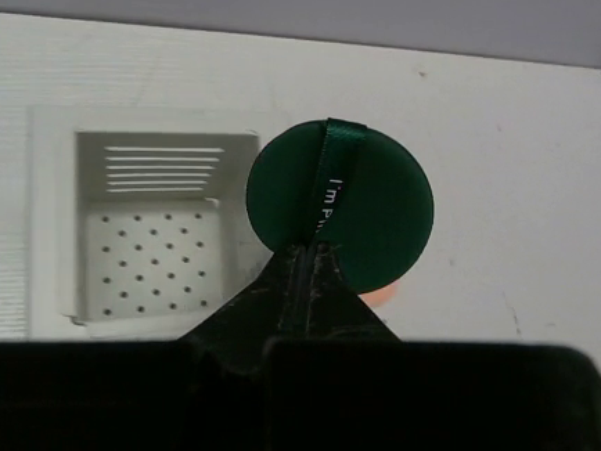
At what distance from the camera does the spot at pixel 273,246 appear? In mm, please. 143 millimeters
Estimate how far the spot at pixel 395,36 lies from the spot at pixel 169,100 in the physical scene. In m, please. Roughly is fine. 0.18 meters
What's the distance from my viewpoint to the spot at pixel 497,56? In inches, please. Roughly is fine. 18 inches
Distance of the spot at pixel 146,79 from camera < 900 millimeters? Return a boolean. true
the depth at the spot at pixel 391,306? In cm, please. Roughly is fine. 38 centimeters
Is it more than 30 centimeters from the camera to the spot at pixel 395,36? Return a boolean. true
